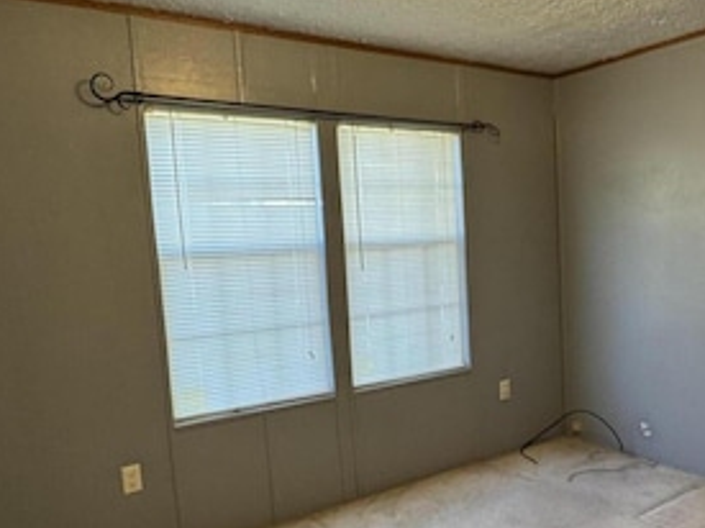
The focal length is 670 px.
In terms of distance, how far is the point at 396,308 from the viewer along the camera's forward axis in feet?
11.6

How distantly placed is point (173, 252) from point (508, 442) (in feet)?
7.01

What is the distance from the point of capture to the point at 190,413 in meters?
3.05

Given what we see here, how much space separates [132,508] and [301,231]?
137 cm

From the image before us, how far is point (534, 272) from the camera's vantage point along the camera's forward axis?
12.8 feet

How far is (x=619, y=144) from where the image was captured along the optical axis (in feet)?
11.6

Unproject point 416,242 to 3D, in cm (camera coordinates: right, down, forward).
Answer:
(37, -11, 357)

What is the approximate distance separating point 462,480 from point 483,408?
45 centimetres

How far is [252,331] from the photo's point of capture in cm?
318

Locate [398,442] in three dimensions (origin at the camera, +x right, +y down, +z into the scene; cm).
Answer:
(27, 94, 351)

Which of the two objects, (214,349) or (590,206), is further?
(590,206)

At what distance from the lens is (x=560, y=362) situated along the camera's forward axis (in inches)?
158

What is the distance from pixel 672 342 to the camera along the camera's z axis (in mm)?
3294

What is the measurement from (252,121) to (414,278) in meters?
1.11

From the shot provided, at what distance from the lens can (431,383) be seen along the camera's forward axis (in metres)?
3.60

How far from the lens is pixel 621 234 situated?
3.56 m

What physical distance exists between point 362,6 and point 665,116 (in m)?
1.61

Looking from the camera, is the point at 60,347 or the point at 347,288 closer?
the point at 60,347

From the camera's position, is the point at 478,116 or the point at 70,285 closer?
the point at 70,285

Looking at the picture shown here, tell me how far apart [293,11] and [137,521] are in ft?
7.18

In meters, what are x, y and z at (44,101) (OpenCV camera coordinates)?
(-1.09, -0.59, 2.81)
